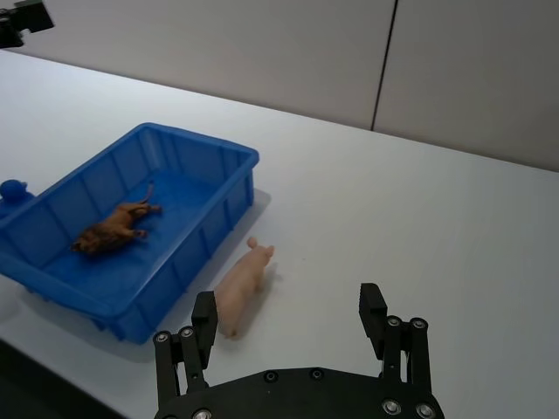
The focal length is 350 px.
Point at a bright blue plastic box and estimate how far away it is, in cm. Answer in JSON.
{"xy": [158, 148], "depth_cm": 47.0}
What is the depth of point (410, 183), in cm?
46.8
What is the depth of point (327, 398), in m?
0.103
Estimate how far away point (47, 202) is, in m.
0.356
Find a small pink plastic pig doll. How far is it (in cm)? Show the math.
Location: (238, 287)
Opposite edges: (224, 277), (253, 293)
Apparent size = sqrt((253 - 224)^2 + (293 - 277)^2) = 33 px
Physical size: about 3.1 cm
Distance = focal length * physical size / apparent size = 350 * 3.1 / 33 = 32.9 cm
